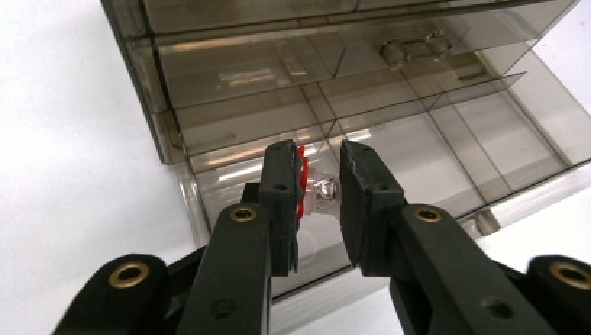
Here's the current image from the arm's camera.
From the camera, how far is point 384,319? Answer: Point 384,319 sits about 13 cm away.
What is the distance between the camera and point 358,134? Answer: I'd estimate 18 cm.
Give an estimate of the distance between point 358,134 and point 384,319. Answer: 9 cm
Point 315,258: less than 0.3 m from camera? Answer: yes
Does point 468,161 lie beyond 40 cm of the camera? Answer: no
